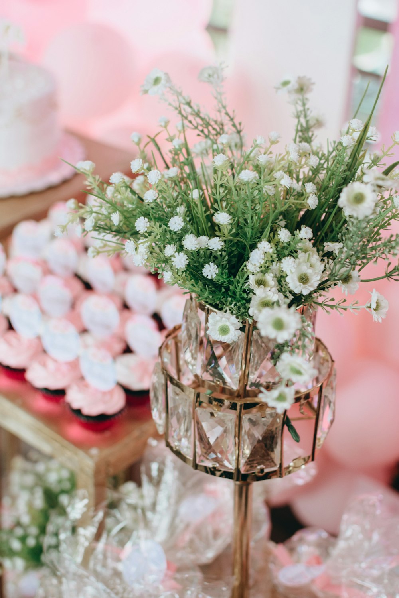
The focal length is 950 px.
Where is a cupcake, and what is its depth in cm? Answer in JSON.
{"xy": [95, 405], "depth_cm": 108.7}
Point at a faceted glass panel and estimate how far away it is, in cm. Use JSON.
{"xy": [326, 410], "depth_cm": 90.2}
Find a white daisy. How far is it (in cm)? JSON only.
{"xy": [279, 323], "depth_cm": 75.5}
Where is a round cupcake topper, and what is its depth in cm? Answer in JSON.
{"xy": [25, 315], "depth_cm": 116.7}
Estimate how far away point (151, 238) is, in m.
0.822
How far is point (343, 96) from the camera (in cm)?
136.7
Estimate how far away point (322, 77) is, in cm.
138.1
